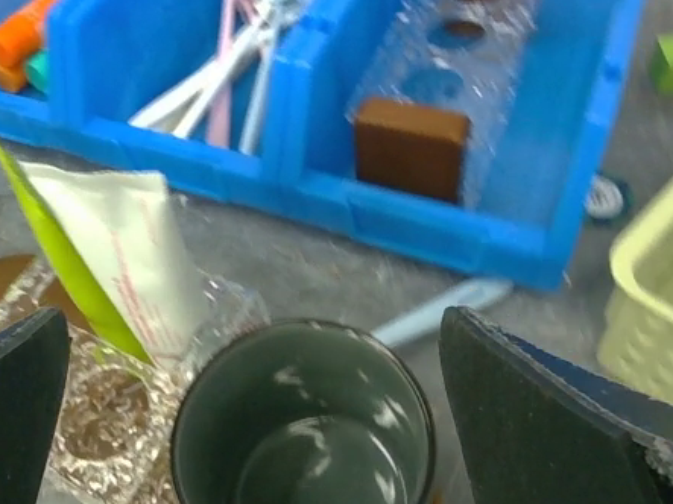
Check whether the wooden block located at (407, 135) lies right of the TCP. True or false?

true

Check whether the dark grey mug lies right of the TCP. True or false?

true

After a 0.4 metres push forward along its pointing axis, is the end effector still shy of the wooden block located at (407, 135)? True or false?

false

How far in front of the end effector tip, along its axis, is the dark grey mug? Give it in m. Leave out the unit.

0.03

